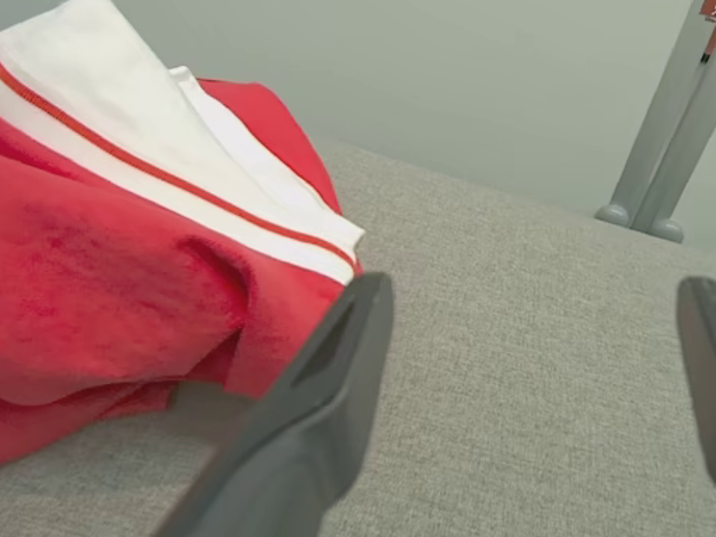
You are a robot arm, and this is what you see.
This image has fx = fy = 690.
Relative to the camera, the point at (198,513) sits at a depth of 70 mm.
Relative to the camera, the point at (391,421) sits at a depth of 262 mm.
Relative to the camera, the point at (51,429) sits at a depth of 232 mm.
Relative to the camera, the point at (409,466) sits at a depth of 248 mm.
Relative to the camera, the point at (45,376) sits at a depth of 203 mm.
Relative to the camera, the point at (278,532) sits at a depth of 72 mm.
